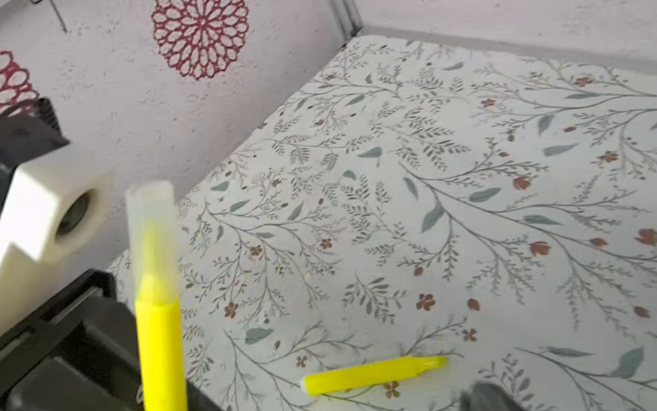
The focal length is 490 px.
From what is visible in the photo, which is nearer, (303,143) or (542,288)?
(542,288)

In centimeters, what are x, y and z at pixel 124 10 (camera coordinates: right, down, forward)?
(-29.7, -26.5, 64.1)

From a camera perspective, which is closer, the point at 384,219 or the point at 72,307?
the point at 72,307

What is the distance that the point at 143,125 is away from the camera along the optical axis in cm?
72.4

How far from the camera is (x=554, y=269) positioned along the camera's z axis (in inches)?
18.24

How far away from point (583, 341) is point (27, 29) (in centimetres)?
67.6

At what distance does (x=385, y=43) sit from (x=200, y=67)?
301mm

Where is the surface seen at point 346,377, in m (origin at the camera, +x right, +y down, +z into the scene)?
(0.010, 0.134, 0.451)

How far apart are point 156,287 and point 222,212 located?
534 mm

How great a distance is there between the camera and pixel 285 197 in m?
0.64

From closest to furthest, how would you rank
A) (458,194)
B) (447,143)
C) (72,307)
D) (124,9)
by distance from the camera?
(72,307)
(458,194)
(447,143)
(124,9)

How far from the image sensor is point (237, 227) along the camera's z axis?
0.64 metres

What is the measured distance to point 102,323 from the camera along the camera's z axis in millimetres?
185

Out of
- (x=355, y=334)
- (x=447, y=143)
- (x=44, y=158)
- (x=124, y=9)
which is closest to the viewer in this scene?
(x=44, y=158)

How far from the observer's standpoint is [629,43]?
605 mm

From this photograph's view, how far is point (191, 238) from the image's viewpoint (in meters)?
0.66

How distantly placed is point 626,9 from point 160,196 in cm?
60.2

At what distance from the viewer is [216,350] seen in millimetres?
525

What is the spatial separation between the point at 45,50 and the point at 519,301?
0.62 m

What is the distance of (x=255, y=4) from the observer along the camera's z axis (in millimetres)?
780

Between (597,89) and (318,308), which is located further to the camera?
(597,89)

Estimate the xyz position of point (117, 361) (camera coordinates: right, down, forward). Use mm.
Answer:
(-81, 55, 181)

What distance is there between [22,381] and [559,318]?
394mm
